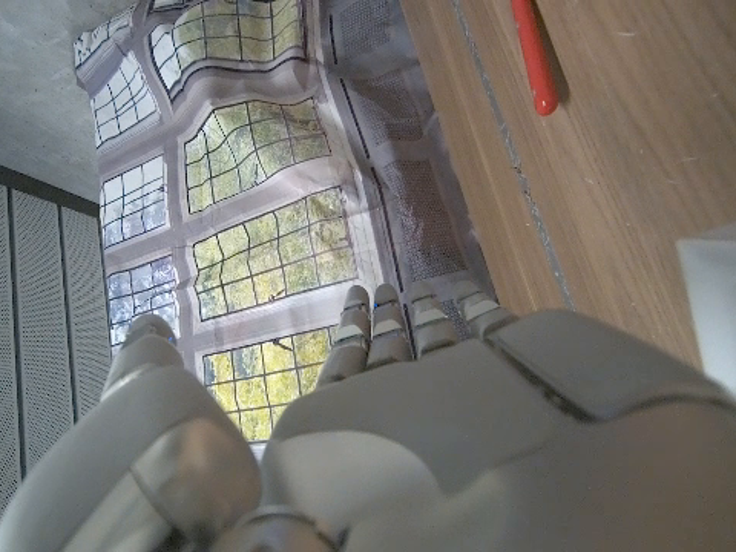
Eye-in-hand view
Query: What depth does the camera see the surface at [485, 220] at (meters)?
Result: 0.55 meters
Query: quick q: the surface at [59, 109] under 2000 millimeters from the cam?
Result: yes
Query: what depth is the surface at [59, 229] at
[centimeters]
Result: 135 centimeters
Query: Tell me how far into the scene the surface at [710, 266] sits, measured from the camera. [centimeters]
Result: 12 centimeters
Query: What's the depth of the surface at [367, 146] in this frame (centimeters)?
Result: 65 centimeters
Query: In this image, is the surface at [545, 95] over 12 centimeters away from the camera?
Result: yes
